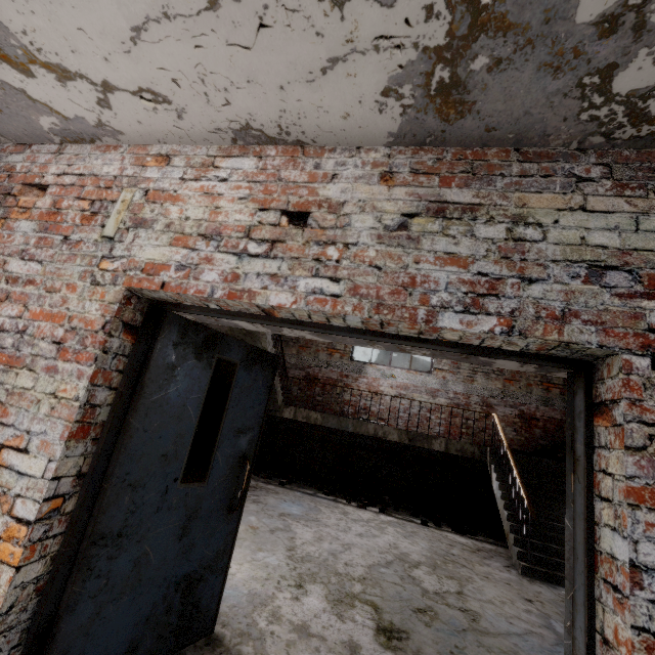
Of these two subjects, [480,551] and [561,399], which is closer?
[480,551]

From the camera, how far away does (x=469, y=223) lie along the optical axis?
1583mm

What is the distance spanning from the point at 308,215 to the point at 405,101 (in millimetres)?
696

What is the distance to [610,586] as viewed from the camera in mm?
1178

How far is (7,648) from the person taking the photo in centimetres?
151

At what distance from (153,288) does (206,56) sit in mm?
1158

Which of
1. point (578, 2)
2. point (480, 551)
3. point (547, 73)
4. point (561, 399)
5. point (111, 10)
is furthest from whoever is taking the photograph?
point (561, 399)

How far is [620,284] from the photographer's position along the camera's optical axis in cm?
138

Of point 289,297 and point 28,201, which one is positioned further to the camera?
point 28,201

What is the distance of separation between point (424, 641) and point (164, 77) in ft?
15.1

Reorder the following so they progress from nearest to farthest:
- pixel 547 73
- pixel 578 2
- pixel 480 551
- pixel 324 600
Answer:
pixel 578 2, pixel 547 73, pixel 324 600, pixel 480 551

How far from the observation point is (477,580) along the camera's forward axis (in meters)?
4.50

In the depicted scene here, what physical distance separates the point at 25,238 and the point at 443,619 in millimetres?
4912

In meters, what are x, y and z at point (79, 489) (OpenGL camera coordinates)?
(-1.33, -0.87, -1.75)

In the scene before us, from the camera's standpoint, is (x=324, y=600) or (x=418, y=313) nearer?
(x=418, y=313)

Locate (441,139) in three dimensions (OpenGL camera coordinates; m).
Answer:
(0.59, 0.98, -1.70)

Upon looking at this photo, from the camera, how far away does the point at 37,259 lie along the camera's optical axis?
2055 mm

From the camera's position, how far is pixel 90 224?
206cm

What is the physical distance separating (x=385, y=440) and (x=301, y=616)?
716 cm

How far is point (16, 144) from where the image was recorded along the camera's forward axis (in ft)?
8.04

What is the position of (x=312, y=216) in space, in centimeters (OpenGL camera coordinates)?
(-8, 60, -176)

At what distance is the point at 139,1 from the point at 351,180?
3.77ft

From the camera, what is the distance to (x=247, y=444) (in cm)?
273
